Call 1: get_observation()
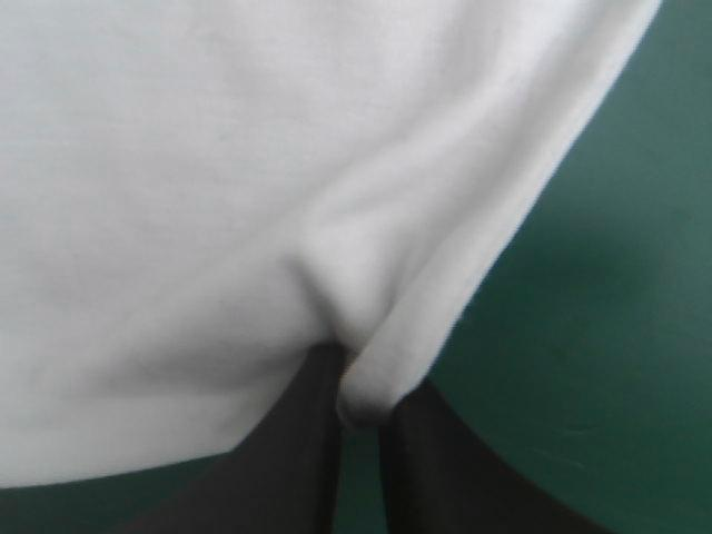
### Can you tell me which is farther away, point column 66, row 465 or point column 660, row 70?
point column 66, row 465

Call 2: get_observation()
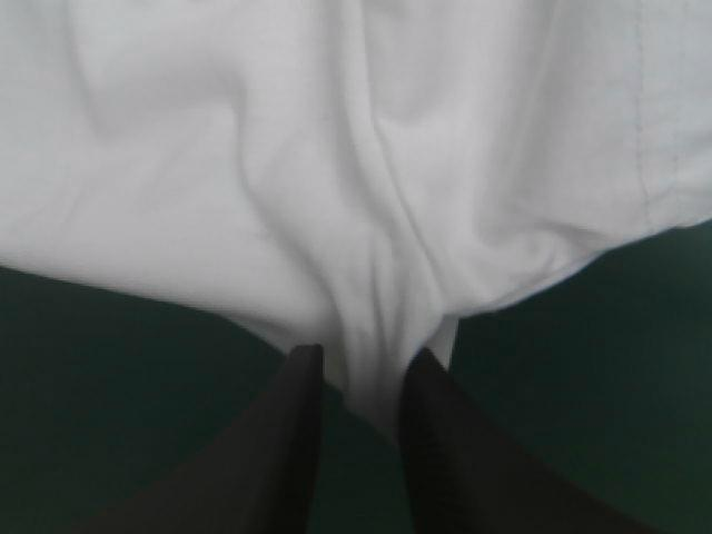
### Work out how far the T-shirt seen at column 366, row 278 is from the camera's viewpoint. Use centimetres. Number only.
12.4

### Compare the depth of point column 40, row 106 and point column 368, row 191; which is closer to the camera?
point column 368, row 191

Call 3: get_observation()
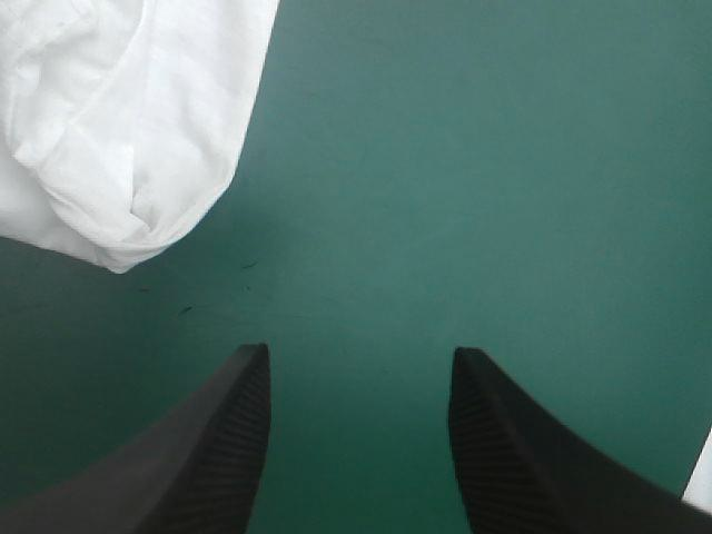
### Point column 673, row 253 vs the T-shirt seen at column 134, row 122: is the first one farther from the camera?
yes

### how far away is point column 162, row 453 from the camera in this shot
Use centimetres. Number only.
7.7

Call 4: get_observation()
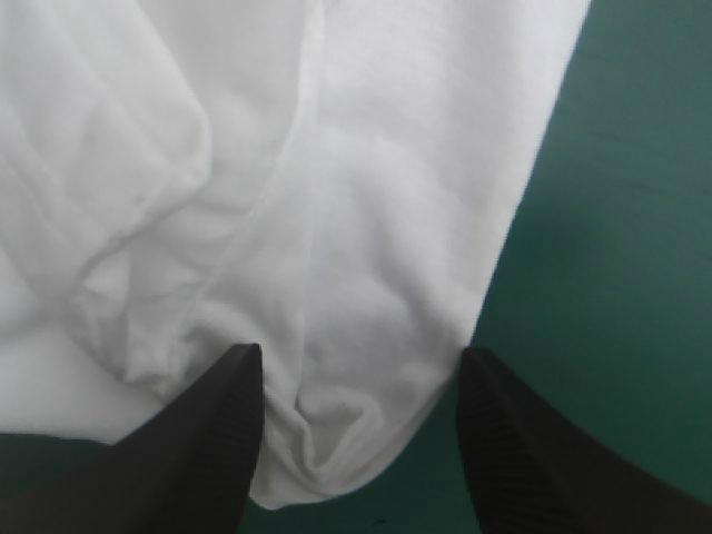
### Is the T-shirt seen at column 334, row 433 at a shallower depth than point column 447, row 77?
no

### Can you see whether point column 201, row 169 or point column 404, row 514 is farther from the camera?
point column 404, row 514

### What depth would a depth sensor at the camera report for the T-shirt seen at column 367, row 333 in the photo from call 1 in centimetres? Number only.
11.3

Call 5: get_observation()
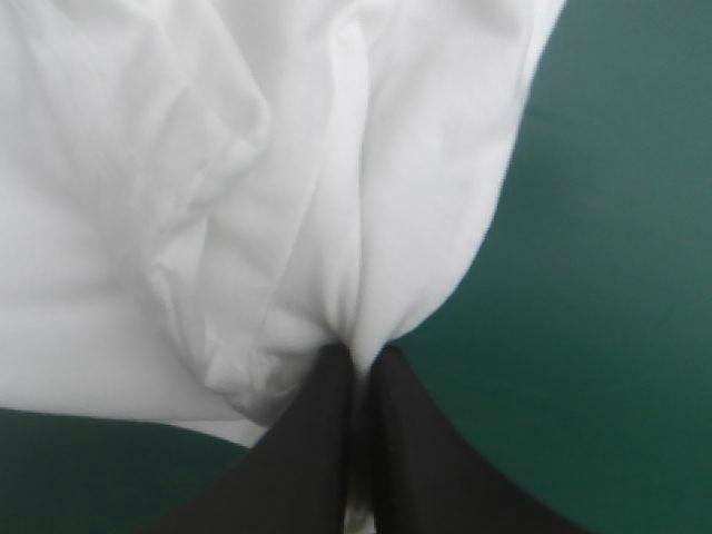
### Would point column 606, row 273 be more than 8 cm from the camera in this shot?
yes

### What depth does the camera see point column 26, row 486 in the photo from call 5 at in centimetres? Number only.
18.9

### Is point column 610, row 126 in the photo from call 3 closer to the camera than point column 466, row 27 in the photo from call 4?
no

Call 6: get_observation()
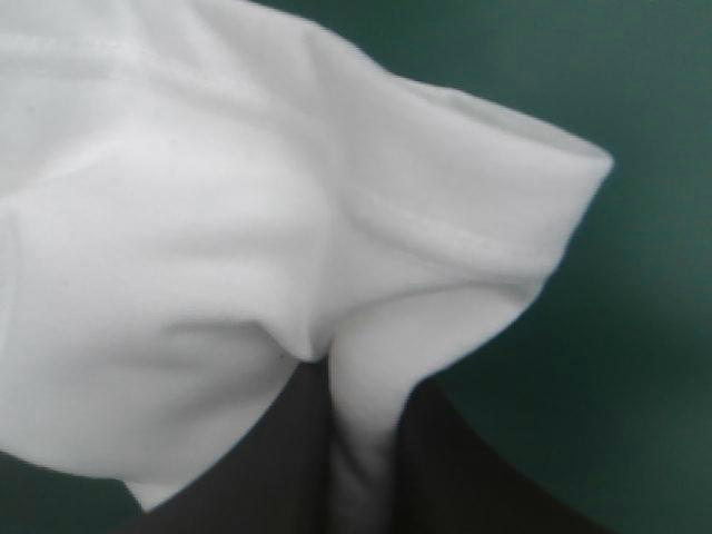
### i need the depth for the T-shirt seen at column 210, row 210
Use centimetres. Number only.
12.4

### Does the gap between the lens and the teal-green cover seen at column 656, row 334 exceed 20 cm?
no

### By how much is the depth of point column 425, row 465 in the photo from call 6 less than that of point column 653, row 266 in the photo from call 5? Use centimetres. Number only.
7.2

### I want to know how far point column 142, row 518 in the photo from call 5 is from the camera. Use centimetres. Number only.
19.3

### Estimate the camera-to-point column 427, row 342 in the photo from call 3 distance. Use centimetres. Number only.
28.0

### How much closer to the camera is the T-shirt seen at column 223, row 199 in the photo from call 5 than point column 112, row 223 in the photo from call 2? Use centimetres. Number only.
2.8

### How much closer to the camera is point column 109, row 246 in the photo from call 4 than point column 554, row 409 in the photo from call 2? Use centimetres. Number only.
2.6

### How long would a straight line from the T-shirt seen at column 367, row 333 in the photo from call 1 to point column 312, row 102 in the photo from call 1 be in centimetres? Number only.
4.7

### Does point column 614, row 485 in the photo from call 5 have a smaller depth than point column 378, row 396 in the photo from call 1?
no

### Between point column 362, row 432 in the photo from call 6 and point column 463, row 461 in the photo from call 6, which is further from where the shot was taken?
point column 362, row 432 in the photo from call 6

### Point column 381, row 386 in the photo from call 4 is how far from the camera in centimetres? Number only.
13.1

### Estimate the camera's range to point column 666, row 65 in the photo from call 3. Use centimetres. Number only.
30.1

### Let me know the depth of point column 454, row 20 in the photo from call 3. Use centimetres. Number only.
26.2

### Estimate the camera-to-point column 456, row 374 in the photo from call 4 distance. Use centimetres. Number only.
13.0

